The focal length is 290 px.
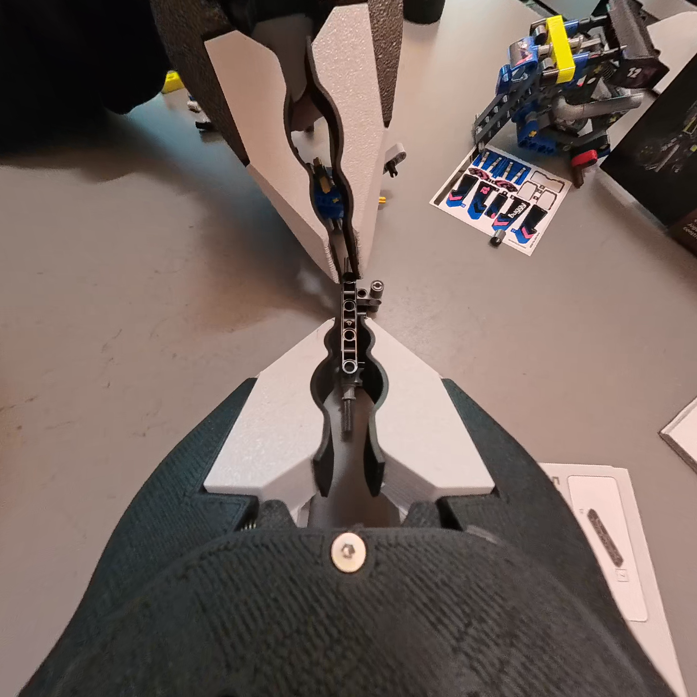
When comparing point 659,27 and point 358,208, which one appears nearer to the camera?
point 358,208

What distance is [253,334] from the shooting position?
0.563ft

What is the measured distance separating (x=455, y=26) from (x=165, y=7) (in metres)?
0.34

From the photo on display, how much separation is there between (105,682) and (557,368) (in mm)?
203

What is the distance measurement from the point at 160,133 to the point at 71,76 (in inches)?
2.04

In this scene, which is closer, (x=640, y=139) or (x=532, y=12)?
(x=640, y=139)

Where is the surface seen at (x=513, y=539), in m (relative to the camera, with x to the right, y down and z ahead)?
(0.031, 0.036, 0.055)

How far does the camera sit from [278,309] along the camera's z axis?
7.02 inches

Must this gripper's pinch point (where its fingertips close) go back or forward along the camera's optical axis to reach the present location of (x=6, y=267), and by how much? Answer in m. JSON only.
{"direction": "forward", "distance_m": 0.030}

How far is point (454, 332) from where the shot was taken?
176 mm

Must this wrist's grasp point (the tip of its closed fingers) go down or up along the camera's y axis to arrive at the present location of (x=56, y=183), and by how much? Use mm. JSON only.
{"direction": "up", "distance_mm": 103}

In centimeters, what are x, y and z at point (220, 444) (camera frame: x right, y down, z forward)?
(-3.2, 2.4, 7.3)

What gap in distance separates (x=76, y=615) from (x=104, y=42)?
0.921 feet

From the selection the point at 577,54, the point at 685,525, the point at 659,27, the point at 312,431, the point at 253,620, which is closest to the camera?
the point at 253,620

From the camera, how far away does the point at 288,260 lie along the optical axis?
191 millimetres

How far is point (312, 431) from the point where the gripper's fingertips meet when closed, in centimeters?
8.5

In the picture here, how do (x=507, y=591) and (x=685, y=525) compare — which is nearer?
(x=507, y=591)

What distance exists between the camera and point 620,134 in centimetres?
24.7

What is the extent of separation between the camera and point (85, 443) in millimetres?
147

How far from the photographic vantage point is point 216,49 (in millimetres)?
110

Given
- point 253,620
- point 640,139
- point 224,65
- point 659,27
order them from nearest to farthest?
point 253,620 < point 224,65 < point 640,139 < point 659,27

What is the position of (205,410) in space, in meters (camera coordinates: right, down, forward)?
(-0.076, 0.033, 0.155)

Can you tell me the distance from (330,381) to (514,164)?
240mm

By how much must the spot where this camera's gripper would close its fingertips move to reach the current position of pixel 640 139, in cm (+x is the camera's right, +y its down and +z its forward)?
(19.8, -12.8, 4.6)

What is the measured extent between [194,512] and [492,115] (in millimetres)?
307

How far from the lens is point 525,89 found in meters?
0.20

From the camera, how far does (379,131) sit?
126 mm
